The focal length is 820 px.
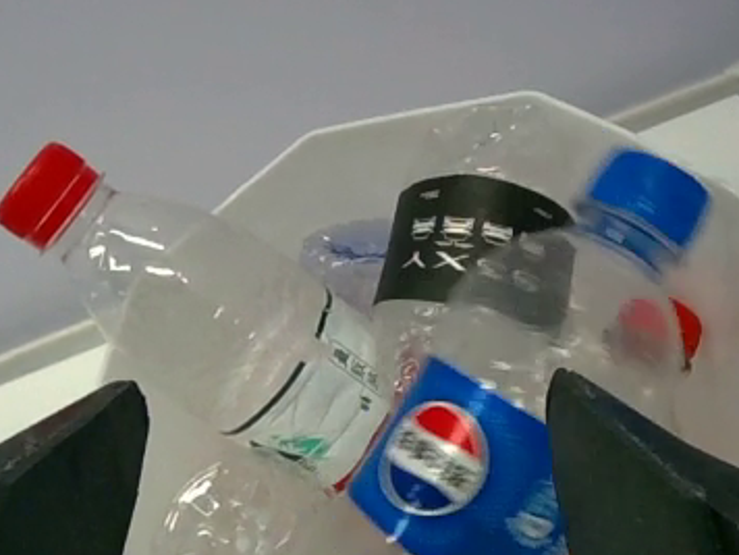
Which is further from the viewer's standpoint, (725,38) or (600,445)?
(725,38)

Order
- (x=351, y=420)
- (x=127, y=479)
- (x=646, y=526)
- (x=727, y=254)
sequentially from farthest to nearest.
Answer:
(x=351, y=420)
(x=727, y=254)
(x=127, y=479)
(x=646, y=526)

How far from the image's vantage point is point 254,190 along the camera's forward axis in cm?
29.8

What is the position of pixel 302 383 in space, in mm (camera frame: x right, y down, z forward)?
(-21, 33, 256)

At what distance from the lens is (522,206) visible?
9.80 inches

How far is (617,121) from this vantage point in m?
0.648

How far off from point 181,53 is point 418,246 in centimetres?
35.5

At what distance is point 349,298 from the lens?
10.99 inches

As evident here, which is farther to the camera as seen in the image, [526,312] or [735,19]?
[735,19]

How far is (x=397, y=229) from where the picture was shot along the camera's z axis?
26.8 cm

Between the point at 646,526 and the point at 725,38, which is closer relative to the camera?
the point at 646,526

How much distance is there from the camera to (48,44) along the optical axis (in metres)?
0.527

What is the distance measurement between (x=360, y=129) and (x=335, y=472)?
122 millimetres

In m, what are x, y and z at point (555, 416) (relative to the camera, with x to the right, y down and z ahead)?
(0.033, 0.024, 0.144)

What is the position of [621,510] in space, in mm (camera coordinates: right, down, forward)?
(33, 30, 105)

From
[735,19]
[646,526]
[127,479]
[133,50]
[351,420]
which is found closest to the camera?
[646,526]

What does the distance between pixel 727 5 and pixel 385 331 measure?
479mm

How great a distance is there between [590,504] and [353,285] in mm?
168

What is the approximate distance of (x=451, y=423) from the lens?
21.1 centimetres

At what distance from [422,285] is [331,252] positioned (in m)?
0.053

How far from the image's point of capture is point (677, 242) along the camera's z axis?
0.763 ft

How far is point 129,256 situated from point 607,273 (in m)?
0.142

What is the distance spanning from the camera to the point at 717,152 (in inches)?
23.67
